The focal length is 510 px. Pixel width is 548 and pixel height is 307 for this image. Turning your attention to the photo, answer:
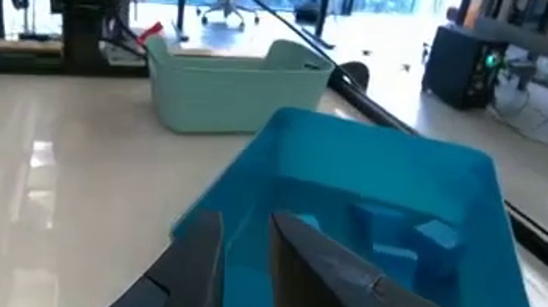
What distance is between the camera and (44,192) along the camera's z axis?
1.423ft

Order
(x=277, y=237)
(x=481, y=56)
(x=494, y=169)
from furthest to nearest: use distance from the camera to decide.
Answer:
(x=481, y=56), (x=494, y=169), (x=277, y=237)

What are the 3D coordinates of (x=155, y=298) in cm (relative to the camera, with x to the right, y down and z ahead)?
(-1.6, 2.0, 6.7)

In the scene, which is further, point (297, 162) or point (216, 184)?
point (297, 162)

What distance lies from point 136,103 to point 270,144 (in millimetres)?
293

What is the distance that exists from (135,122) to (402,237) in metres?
0.350

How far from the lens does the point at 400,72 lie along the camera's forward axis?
423.2 centimetres

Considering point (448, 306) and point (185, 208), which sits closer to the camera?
point (448, 306)

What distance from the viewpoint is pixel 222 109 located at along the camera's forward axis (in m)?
0.527

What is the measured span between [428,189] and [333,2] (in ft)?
12.844

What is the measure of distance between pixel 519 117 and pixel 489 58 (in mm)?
449

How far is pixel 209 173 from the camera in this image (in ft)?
1.667

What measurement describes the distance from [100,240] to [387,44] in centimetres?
422.9

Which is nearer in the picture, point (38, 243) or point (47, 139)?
point (38, 243)

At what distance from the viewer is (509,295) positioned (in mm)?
300

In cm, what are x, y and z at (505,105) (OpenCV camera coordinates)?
(156.3, -33.2, 370.1)

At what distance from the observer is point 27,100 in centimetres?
63.7

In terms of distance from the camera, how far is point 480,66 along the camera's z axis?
135.14 inches

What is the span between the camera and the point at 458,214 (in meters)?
0.464

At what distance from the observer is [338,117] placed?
0.468m

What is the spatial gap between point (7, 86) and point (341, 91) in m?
0.491

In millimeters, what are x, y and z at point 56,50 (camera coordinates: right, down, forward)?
(-326, -156, 731)

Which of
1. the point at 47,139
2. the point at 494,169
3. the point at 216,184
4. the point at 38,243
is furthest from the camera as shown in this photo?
the point at 47,139
